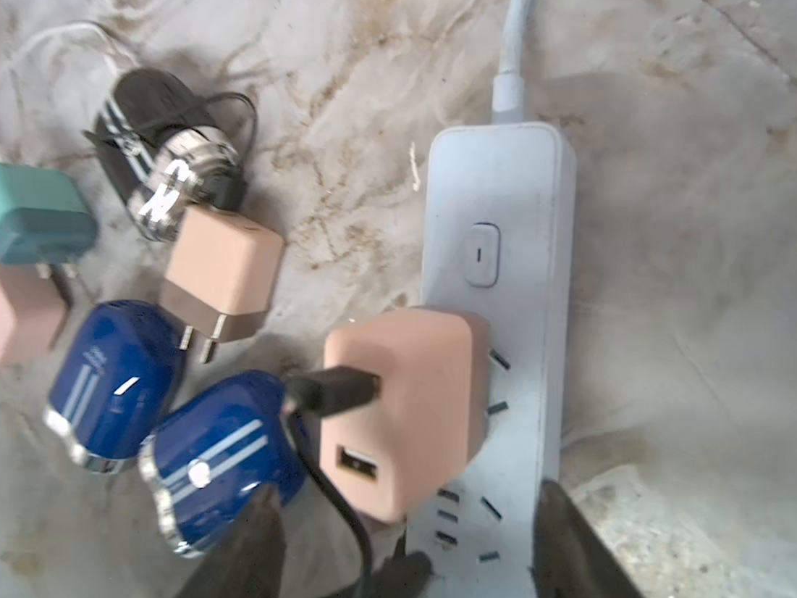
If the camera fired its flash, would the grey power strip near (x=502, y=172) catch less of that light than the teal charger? no
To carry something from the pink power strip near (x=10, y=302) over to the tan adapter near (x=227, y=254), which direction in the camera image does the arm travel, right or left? right
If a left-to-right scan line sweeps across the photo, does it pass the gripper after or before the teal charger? after
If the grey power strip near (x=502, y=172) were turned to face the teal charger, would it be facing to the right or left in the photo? left
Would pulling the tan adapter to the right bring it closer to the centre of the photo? yes
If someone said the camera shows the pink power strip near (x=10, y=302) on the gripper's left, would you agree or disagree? agree
